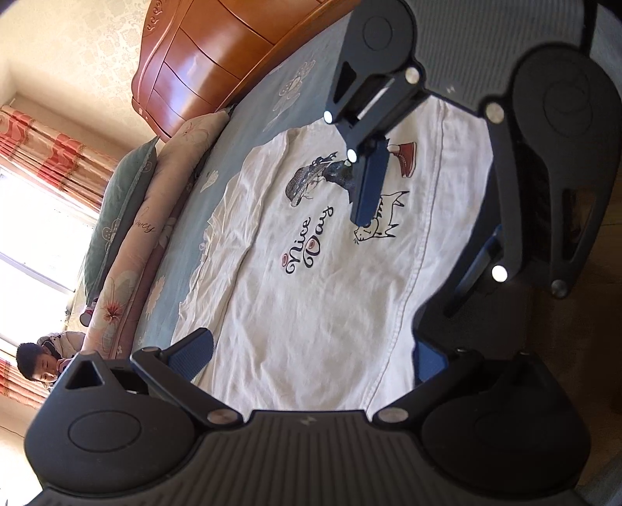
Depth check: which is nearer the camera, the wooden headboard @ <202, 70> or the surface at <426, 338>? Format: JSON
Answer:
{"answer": "surface at <426, 338>"}
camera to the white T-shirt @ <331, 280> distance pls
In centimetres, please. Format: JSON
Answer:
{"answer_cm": 24.3}
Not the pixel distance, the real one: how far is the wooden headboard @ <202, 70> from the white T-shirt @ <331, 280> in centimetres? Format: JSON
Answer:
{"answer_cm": 123.9}
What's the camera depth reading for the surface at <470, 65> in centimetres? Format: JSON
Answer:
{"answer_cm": 7.3}
